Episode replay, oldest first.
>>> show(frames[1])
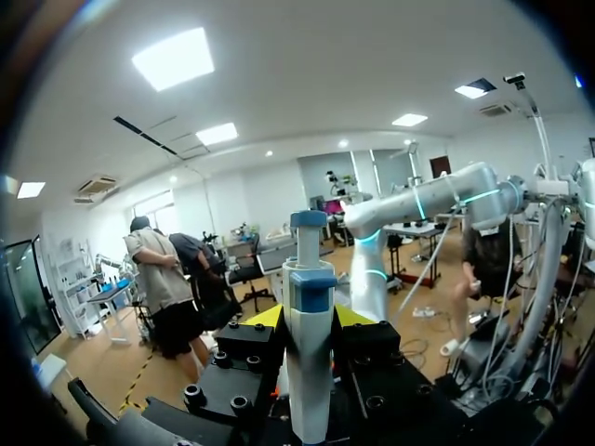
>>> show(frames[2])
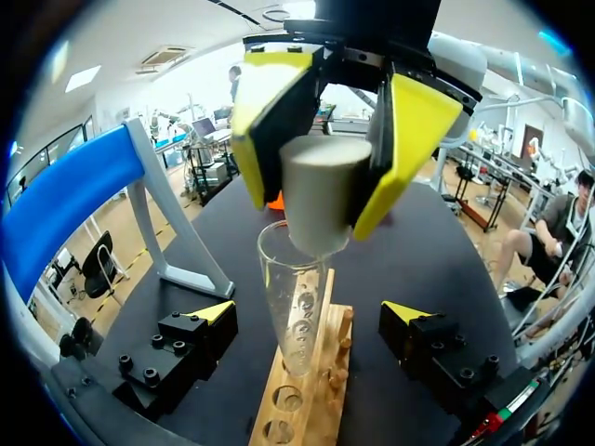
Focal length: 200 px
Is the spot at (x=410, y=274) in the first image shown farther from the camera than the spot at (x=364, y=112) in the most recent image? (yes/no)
No

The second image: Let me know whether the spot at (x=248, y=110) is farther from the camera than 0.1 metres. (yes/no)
No

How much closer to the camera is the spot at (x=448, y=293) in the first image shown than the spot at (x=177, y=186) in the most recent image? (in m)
0.92 metres

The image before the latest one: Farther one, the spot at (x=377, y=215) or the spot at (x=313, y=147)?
The spot at (x=313, y=147)

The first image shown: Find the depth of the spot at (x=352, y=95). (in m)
2.27 metres

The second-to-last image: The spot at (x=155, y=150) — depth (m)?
2.19 metres

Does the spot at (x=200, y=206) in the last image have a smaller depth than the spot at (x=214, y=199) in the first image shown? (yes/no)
Yes

